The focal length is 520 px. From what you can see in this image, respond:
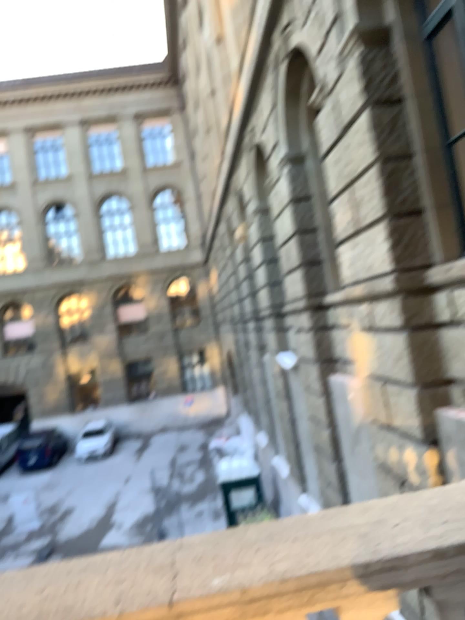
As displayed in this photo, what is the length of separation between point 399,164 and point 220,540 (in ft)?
13.7

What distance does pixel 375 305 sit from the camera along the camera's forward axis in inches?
193

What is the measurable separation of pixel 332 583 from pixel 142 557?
1.58ft

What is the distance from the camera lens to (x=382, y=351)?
4.90m

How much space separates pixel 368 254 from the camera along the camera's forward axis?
4957mm

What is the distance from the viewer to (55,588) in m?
1.18

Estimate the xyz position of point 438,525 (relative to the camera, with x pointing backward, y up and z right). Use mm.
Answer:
(-1199, -510, 474)

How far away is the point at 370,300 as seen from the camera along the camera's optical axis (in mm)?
4957

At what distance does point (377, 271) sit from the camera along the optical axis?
4812 millimetres

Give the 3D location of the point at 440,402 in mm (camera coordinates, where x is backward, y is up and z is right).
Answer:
(-4562, -862, 1827)

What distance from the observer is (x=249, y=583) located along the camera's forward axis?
1083 mm

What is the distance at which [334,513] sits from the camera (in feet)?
4.50

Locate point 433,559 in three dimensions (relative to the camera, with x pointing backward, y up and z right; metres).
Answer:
(-1.20, -0.59, 0.47)

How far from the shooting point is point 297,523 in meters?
1.31
